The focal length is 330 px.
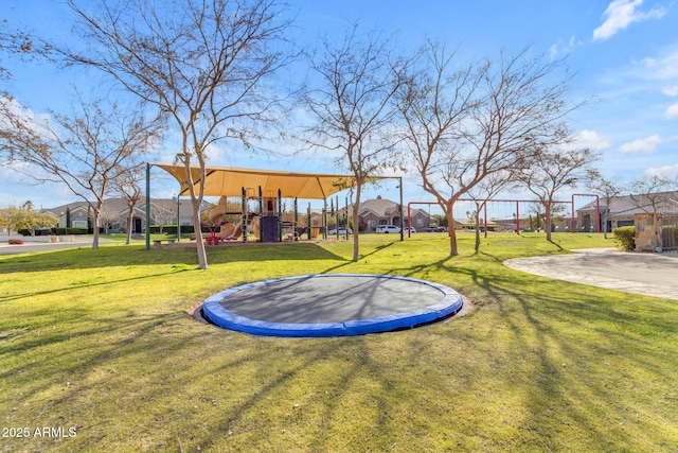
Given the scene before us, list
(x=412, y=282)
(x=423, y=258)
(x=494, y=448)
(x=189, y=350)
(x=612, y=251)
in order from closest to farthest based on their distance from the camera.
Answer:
(x=494, y=448)
(x=189, y=350)
(x=412, y=282)
(x=423, y=258)
(x=612, y=251)

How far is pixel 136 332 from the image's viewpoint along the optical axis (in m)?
3.50

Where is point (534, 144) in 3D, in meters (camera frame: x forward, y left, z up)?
(9.85, -5.77, 2.41)

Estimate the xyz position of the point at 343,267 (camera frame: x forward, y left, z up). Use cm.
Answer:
(884, -13, -109)

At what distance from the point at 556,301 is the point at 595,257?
28.3 feet

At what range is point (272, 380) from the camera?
7.89 feet

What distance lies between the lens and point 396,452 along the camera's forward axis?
5.38 ft

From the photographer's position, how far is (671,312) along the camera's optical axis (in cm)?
416

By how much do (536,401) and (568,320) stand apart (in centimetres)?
226

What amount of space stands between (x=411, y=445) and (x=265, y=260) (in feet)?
28.7

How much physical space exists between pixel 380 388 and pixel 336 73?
32.1 feet

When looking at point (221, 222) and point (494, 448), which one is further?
point (221, 222)

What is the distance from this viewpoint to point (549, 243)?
1706 cm

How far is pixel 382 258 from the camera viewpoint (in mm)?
11164

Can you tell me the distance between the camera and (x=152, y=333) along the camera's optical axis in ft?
11.4

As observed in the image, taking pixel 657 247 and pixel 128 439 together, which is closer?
pixel 128 439

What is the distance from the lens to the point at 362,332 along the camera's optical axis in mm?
3566

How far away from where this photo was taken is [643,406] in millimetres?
2043

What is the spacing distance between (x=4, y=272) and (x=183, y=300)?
670 centimetres

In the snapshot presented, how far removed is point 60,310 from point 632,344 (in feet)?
21.4

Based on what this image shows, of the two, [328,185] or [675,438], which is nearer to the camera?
[675,438]

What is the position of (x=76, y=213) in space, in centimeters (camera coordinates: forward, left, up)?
(4803, 3772, 183)

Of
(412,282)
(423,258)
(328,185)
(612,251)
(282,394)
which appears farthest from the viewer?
(328,185)
